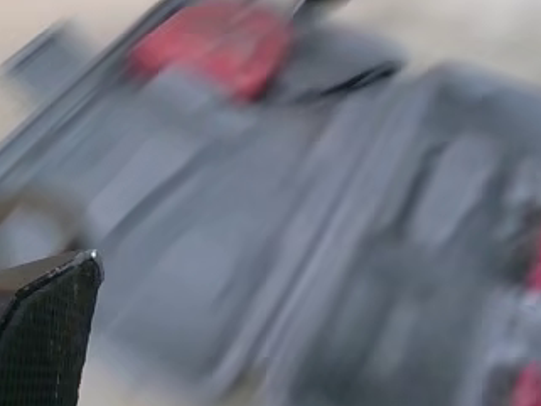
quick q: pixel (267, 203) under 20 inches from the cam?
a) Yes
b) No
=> a)
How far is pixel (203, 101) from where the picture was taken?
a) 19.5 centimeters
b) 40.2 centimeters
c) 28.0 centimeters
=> c)
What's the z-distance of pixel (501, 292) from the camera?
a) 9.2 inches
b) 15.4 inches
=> a)
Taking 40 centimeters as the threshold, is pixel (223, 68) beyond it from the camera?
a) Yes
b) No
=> b)
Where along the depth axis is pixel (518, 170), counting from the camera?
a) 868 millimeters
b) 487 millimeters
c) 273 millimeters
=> c)
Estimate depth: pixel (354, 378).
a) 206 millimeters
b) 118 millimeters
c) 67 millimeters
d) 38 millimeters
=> a)
